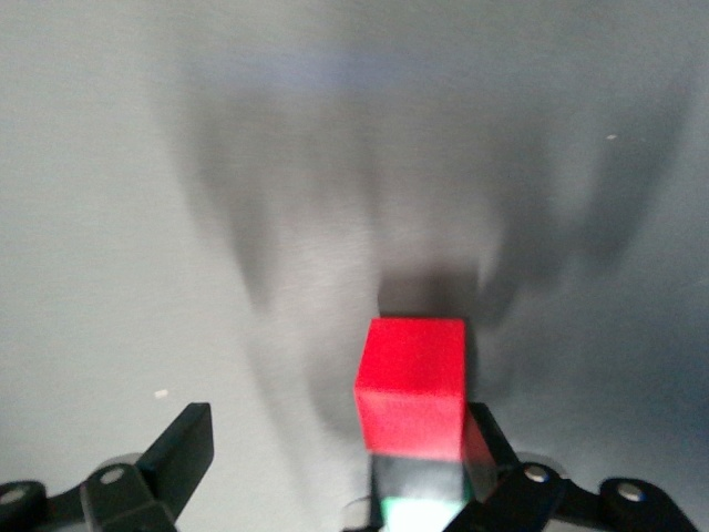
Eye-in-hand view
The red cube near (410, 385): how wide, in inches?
Maybe 1.3 in.
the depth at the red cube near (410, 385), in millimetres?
About 133 mm.
